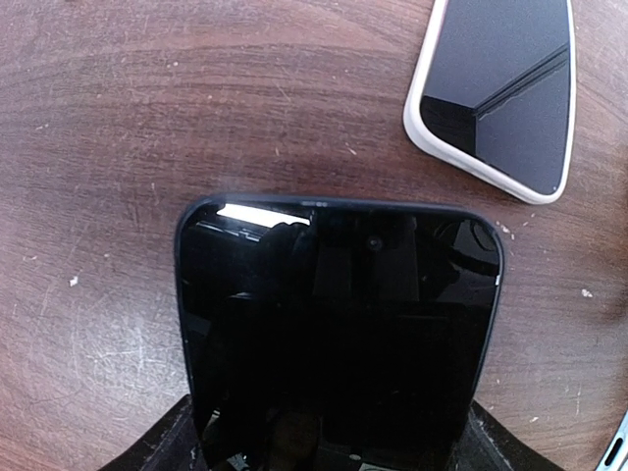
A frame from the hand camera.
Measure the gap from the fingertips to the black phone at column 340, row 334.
Looks like 1 inch.
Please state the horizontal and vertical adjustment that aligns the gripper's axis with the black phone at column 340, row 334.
It's 0.5 cm to the right and 2.1 cm up in the gripper's frame.
